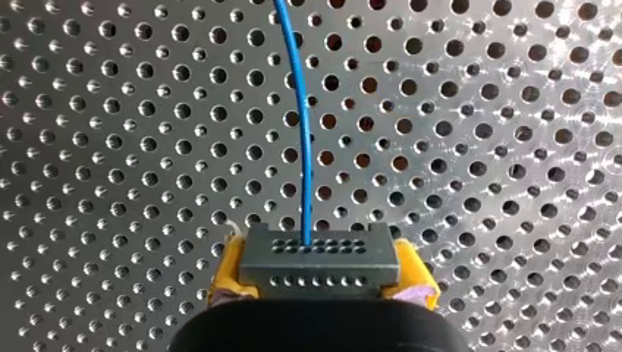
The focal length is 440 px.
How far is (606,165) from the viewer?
9.04 inches

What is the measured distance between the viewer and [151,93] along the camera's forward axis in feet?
0.793

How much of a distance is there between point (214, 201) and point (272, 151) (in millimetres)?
45

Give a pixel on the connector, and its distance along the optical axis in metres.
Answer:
(320, 253), 0.109 metres

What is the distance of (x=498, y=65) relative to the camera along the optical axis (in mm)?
222

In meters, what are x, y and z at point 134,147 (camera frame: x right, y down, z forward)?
(-0.101, -0.023, 0.250)

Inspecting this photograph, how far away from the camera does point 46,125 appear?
0.827 ft

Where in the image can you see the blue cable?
(304,147)

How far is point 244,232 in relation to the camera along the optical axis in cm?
25.7

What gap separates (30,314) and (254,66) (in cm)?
21.7

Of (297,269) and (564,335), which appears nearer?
(297,269)

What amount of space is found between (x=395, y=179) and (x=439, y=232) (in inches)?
1.54

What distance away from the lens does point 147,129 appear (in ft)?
0.811

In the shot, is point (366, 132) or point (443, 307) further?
point (443, 307)

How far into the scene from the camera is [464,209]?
0.242 metres

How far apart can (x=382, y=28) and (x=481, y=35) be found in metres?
0.049

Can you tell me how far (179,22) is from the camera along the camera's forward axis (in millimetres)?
231

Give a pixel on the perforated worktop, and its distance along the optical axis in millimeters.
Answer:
(477,147), 233 millimeters

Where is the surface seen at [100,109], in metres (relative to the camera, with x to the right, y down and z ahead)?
(-0.118, -0.044, 0.247)

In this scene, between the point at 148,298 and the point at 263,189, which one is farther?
the point at 148,298
